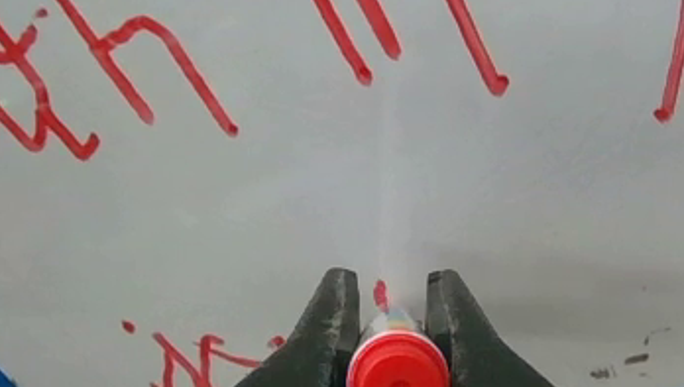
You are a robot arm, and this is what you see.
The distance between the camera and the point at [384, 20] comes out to 16.6 centimeters.
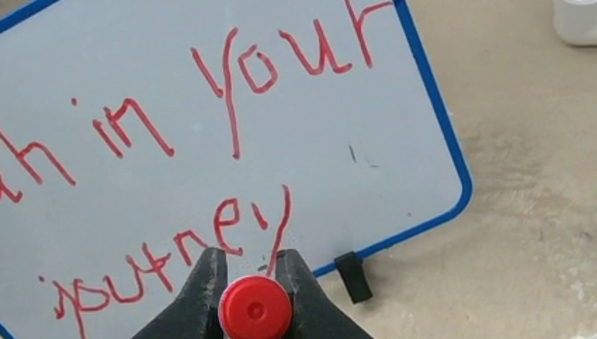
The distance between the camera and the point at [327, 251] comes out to 36.1 centimeters.
